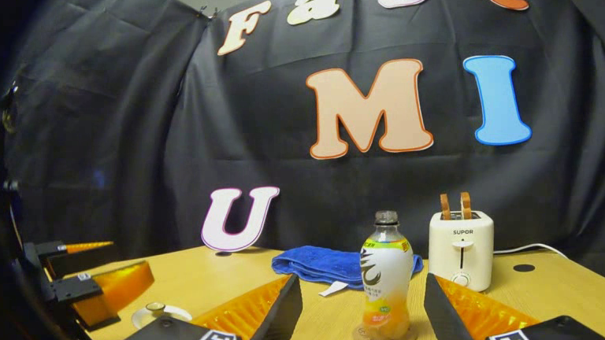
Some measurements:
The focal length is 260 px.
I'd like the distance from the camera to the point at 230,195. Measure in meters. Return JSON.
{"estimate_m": 0.806}

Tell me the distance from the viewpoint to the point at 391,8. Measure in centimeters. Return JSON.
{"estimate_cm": 64.6}

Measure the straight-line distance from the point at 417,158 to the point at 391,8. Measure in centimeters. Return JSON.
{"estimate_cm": 60.3}

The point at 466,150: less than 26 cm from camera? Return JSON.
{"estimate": false}

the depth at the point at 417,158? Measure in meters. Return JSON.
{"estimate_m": 0.553}

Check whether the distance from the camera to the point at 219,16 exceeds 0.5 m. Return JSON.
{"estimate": true}

